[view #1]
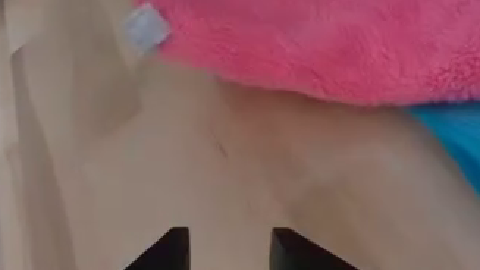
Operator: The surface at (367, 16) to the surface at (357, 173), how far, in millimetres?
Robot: 70mm
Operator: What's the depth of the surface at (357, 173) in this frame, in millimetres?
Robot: 207mm
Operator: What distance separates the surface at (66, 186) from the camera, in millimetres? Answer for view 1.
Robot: 273mm
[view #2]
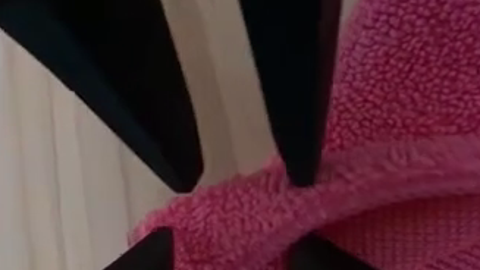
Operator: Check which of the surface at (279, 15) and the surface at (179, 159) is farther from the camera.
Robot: The surface at (179, 159)
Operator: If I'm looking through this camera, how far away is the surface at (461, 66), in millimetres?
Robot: 119mm
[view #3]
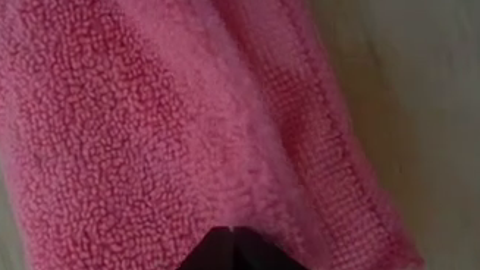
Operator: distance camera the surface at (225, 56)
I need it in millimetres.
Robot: 117mm
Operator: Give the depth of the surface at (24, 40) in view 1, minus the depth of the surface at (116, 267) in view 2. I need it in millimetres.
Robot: 314mm
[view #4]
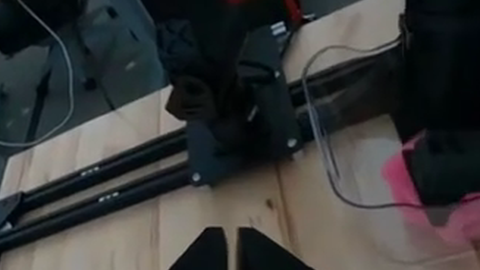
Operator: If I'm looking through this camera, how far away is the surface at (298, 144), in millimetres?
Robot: 481mm
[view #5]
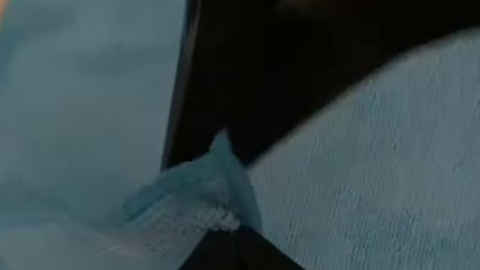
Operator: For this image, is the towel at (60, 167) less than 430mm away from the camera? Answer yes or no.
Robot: Yes
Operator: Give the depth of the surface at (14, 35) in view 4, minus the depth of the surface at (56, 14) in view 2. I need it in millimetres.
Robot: 2039mm
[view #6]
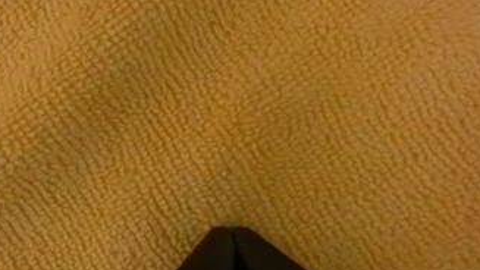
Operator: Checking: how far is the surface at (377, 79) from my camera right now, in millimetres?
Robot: 110mm
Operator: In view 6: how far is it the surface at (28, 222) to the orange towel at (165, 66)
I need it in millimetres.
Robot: 49mm
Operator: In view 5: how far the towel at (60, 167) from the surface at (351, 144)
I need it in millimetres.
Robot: 130mm
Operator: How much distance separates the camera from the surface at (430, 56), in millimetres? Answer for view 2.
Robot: 120mm
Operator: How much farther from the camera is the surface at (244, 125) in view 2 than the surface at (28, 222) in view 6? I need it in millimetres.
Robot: 59mm
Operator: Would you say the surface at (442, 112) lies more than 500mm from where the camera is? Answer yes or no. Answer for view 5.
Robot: No
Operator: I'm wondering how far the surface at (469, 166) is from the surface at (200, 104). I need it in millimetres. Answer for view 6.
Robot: 61mm
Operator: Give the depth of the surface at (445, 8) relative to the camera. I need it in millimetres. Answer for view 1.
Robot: 203mm
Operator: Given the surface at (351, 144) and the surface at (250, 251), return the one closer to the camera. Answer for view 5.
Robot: The surface at (250, 251)
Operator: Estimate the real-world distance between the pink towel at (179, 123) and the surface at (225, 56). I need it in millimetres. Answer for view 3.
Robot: 21mm
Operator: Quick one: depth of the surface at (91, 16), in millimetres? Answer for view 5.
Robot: 214mm
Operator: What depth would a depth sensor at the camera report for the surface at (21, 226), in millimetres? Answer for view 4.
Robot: 587mm
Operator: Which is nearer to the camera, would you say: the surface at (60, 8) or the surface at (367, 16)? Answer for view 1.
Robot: The surface at (367, 16)
